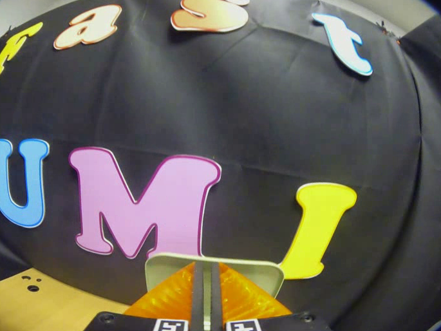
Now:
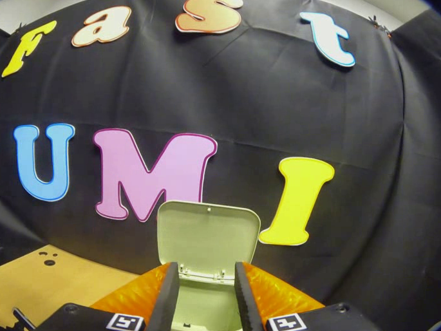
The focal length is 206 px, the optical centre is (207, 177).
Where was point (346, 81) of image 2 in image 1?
[365, 92]
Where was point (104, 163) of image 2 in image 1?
[82, 189]
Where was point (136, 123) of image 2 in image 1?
[120, 141]
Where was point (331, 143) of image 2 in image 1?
[353, 163]
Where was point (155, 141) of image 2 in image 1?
[143, 165]
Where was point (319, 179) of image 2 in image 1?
[340, 208]
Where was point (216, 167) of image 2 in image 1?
[219, 198]
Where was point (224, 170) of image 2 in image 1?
[229, 202]
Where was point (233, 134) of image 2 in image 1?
[240, 156]
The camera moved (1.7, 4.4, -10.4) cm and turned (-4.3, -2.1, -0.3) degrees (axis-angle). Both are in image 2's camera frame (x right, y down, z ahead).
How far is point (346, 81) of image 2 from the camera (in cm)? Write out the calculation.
Match in image 1: (365, 92)
Lens distortion: too large to triangulate
Depth by eye ~ 44.0 cm
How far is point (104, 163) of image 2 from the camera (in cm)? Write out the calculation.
Match in image 1: (82, 189)
Lens distortion: too large to triangulate
Depth by eye ~ 53.4 cm
